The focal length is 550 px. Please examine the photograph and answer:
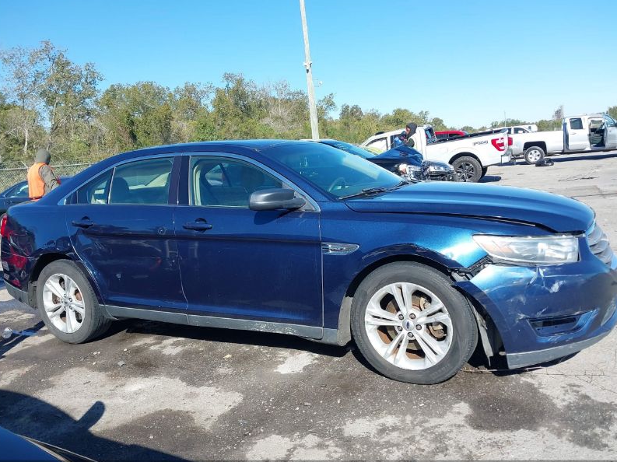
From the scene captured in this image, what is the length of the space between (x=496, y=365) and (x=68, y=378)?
10.8 feet

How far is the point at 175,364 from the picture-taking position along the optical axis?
4.50 meters

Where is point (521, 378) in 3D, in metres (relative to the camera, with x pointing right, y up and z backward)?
(1.41, -0.97, -3.67)

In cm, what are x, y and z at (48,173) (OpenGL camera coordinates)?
(-435, 96, -924)

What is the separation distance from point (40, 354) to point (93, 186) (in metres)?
1.60

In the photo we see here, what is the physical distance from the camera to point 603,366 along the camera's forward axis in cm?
373

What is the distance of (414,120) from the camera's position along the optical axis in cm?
5785

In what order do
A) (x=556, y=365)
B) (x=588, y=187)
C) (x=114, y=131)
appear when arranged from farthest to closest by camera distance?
1. (x=114, y=131)
2. (x=588, y=187)
3. (x=556, y=365)

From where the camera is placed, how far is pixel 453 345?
11.5 ft

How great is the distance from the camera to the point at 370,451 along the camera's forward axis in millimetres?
3006

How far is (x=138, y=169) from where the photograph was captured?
4850 mm

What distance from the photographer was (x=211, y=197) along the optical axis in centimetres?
438

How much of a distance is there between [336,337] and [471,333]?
3.03 feet

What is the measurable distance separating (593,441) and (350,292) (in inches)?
65.7

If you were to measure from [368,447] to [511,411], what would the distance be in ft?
2.96

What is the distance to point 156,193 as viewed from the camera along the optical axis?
182 inches

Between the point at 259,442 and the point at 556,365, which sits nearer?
the point at 259,442

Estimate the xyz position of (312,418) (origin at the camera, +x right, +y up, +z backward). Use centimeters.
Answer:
(2, -115, -343)

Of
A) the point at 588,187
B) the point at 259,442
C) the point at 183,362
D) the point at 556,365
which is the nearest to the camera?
the point at 259,442

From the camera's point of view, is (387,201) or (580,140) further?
(580,140)

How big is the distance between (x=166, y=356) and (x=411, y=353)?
2.12 meters

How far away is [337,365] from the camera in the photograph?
13.6ft
